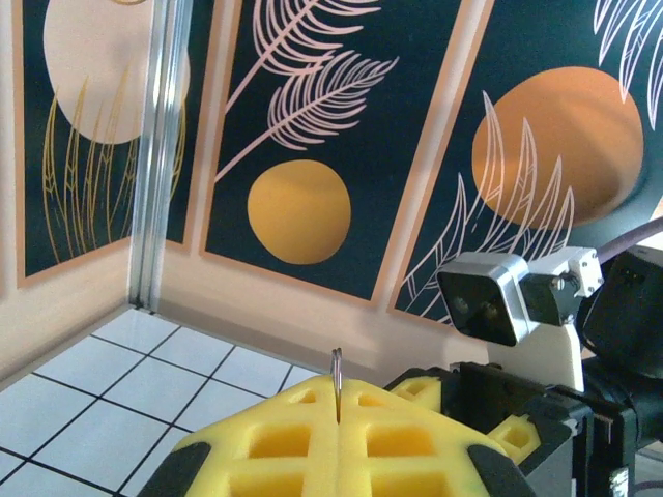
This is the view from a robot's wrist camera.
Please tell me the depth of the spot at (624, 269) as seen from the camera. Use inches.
8.9 inches
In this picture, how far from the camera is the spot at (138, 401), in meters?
0.518 meters
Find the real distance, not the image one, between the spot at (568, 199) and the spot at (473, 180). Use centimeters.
13.9 centimeters
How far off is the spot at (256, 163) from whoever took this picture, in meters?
0.672 meters
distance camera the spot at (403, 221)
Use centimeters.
65.7 centimeters
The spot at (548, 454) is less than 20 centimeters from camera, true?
yes
